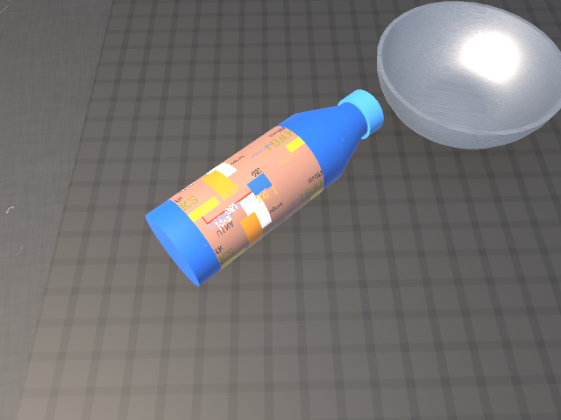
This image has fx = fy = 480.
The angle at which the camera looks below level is 60 degrees.
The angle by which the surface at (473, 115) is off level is 0 degrees.
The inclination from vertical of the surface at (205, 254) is 34 degrees.
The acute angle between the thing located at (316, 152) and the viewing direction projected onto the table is 49 degrees.
